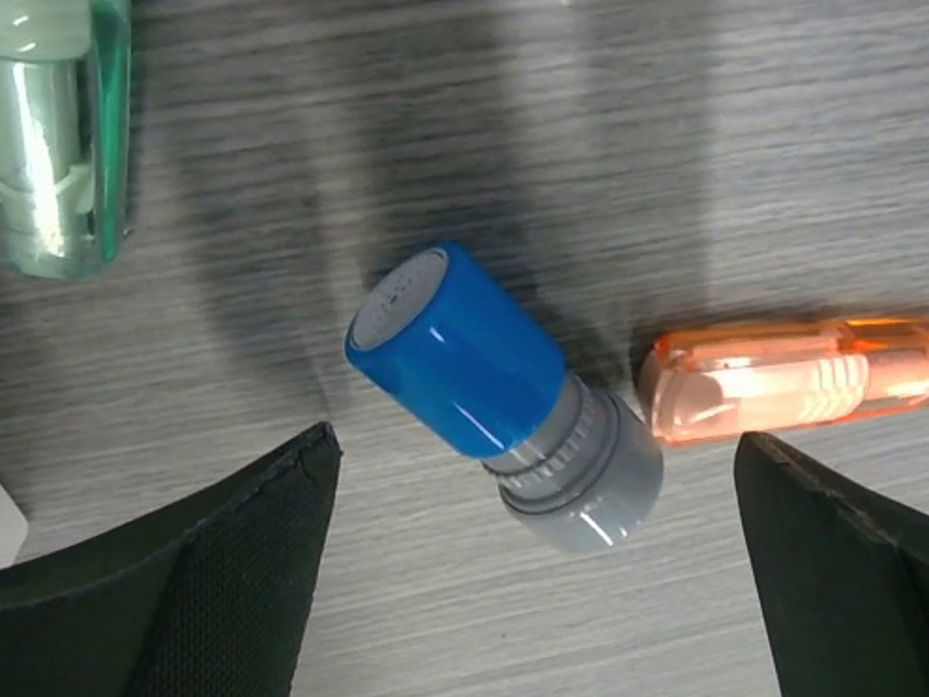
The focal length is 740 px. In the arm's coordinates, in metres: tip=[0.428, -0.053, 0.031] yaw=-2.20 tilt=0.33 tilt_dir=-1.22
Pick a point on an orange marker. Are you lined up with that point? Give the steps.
Orange marker: at (714, 383)
Where the gripper would land: (543, 435)
Offset right in the picture ≈ 0.037 m
Offset up in the picture ≈ 0.007 m
Picture right, in the arm's axes = (cos(yaw), sin(yaw)) = (cos(-2.20), sin(-2.20)) = (-0.589, -0.808)
Picture up, in the arm's axes = (-sin(yaw), cos(yaw)) = (0.808, -0.589)
Move = offset right × picture right + offset up × picture up = 0.037 × (-0.589, -0.808) + 0.007 × (0.808, -0.589) = (-0.016, -0.034) m
Target = tip + move = (0.428, -0.053) + (-0.016, -0.034) = (0.412, -0.087) m
Length of the move = √((-0.016)² + (-0.034)²) = 0.038 m
Lined up (within 0.02 m)? 0.038 ≥ 0.02, so no
